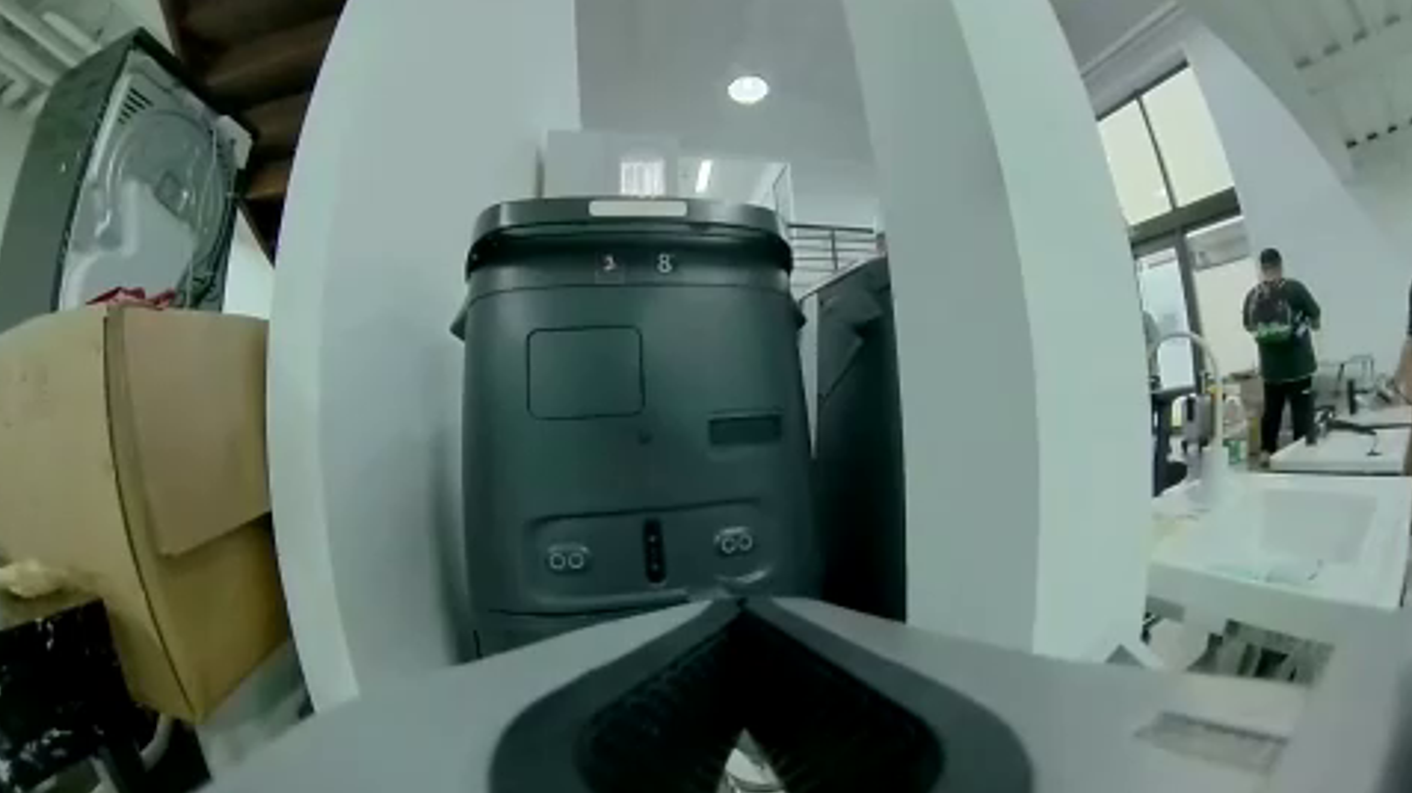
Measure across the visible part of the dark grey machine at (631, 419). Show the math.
Physical span ≈ 50.0 cm
Edge pixels: (464, 429), (804, 410)
Apparent span = √((804 - 464)² + (429 - 410)²) = 341 px
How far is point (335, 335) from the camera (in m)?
0.473
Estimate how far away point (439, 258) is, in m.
0.781
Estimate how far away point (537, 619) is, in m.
0.540
